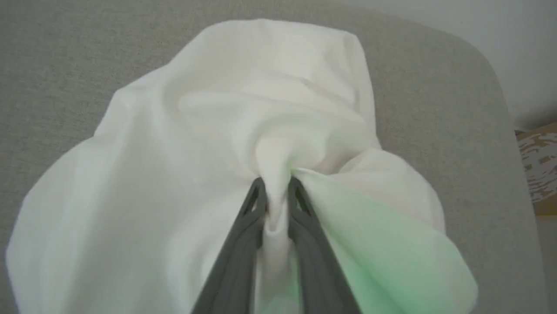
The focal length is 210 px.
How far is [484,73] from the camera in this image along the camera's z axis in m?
0.291

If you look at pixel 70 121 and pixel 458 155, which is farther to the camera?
pixel 458 155

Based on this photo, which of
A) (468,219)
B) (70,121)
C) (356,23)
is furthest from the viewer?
(356,23)

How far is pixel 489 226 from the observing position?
20.4 centimetres

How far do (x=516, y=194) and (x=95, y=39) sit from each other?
464mm

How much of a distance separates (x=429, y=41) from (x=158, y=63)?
0.338 meters

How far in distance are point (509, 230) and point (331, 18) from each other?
304mm

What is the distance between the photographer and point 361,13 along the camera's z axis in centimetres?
27.6

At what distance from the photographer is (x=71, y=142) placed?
6.38 inches

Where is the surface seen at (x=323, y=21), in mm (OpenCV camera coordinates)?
(58, -162, 256)

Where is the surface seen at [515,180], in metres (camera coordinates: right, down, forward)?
(0.273, 0.027, 0.231)

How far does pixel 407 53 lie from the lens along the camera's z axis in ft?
0.868

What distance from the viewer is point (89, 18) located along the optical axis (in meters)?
0.208

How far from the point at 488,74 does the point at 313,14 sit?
0.266 meters

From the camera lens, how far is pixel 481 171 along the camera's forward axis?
0.735 ft

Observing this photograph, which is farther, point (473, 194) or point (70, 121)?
point (473, 194)

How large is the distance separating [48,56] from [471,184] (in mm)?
425

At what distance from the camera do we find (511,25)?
0.336 metres

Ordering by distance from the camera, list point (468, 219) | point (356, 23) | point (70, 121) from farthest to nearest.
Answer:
1. point (356, 23)
2. point (468, 219)
3. point (70, 121)

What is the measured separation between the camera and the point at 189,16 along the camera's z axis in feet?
0.747

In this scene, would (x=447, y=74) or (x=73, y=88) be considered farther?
(x=447, y=74)

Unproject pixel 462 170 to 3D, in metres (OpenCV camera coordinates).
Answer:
(0.195, 0.015, 0.218)

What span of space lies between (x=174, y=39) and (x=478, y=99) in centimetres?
36.7
